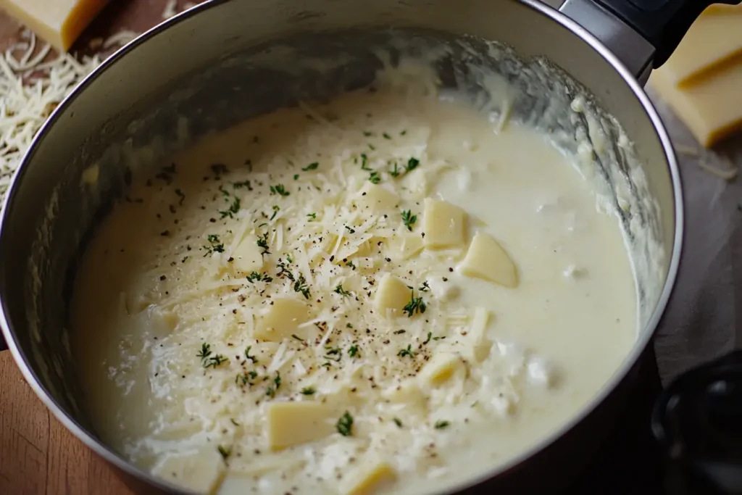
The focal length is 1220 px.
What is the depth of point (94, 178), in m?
0.473
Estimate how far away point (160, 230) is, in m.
0.475
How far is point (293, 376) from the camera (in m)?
0.420
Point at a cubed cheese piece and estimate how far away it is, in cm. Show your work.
Pixel: (297, 424)
Edge pixels: (268, 429), (330, 418)
Size in pixels = sqrt((330 - 268)^2 + (429 - 418)^2) = 63 px
Actual size: about 2.1 cm
Depth = focal length * actual size / size in pixels = 1220 * 2.1 / 63 = 40.7 cm
